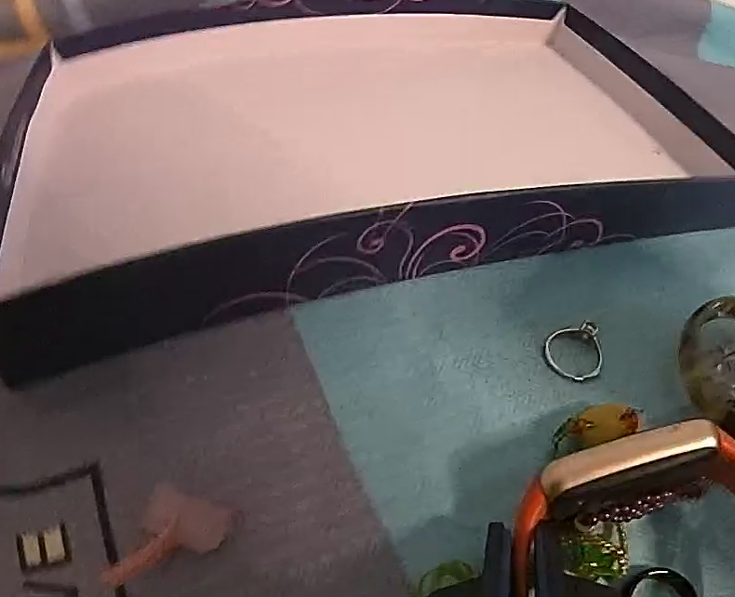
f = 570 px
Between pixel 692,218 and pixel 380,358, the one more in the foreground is pixel 380,358.
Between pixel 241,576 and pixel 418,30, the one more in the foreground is pixel 241,576.
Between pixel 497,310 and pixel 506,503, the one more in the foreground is pixel 506,503.
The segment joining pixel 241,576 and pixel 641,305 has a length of 150 mm.
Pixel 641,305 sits 177 mm from the camera.
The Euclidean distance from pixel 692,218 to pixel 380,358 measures 142 mm.
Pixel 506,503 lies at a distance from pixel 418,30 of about 264 mm.
